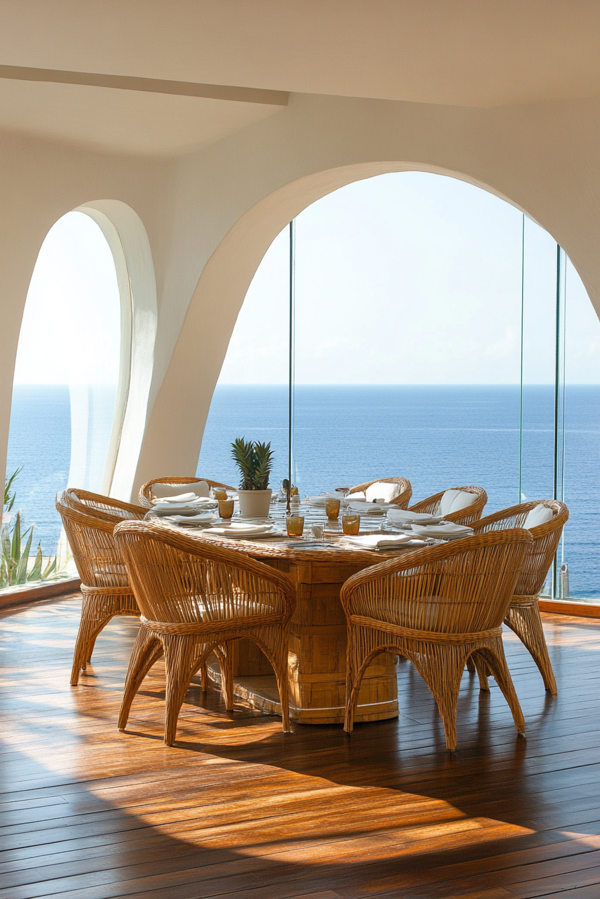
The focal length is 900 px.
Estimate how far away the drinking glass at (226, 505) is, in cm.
406.2
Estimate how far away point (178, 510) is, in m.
4.176
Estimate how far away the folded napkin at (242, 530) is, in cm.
364.8
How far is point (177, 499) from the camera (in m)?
4.570
